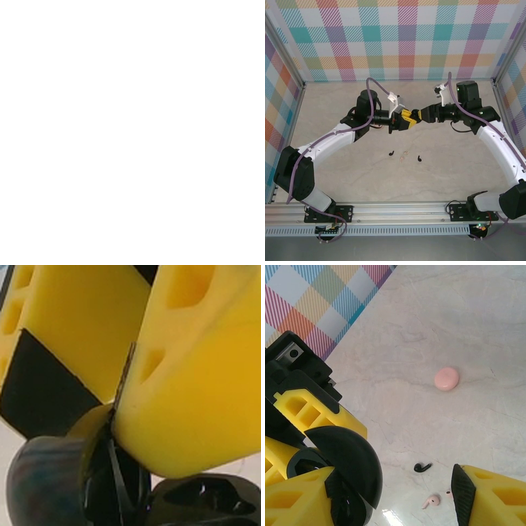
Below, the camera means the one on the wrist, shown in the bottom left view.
Depth to pixel (209,276), please.
Answer:
8.4 cm.
How far is pixel (27,470) from where the picture was taken?
Answer:
7.6 cm.
What is the direct line distance between pixel (8,407) and pixel (92,269)?
Answer:
4.2 cm.
Which one is farther, camera-wise: pixel (229,355) or pixel (23,398)?
Answer:
Pixel (23,398).
What is the distance between the camera and pixel (8,407)?
Answer:
12.6 cm.
